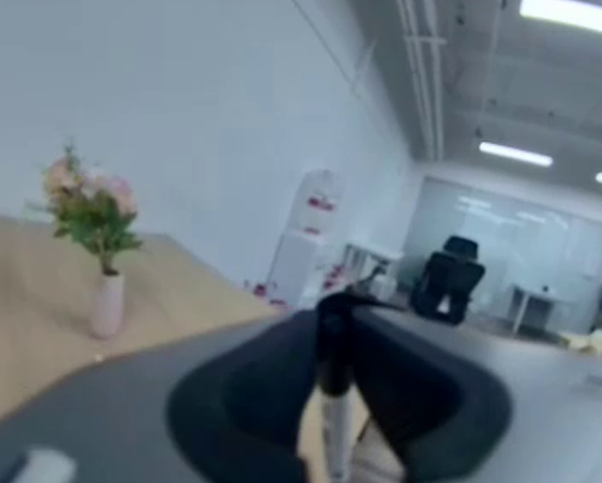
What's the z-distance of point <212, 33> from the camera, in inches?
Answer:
approximately 33.4 in
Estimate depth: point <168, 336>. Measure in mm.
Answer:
approximately 512 mm
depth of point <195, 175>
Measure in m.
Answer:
approximately 1.114 m
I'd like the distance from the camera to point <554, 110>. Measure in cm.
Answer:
approximately 274.3 cm
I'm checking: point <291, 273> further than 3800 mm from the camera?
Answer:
no
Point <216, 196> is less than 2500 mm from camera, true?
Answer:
yes
